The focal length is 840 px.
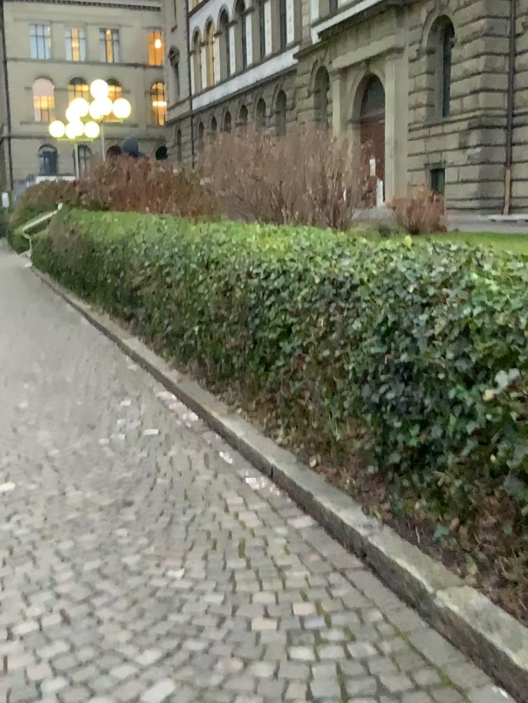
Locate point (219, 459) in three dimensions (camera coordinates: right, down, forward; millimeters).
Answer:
(-255, 624, 4894)

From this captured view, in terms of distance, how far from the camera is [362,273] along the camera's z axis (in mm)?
4573

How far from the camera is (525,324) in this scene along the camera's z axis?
313 centimetres

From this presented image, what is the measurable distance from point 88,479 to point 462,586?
7.56 feet

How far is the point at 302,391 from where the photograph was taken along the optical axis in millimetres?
4916

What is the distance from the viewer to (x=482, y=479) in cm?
330

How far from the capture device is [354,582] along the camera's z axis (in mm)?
3260

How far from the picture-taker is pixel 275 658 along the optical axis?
8.97 ft

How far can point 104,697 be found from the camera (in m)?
2.55

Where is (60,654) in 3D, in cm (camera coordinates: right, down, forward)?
(-66, 99, 281)

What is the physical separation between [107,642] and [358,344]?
199cm

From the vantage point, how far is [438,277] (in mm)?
3973

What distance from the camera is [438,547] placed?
333cm

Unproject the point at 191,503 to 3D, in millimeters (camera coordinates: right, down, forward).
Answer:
(-354, 747, 4182)

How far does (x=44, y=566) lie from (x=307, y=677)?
4.47 feet
